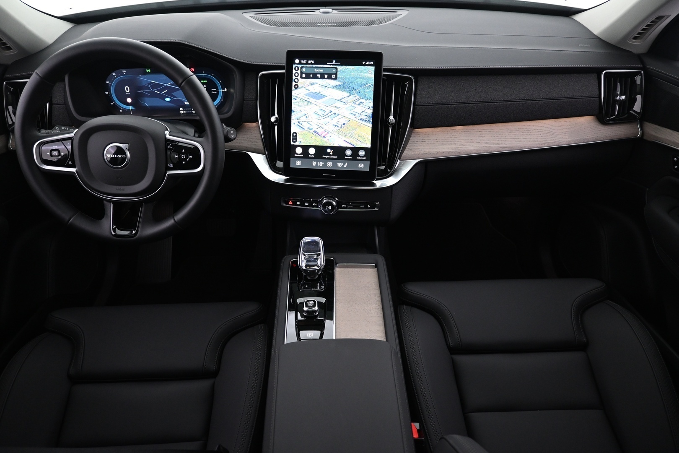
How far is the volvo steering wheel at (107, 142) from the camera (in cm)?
87.1
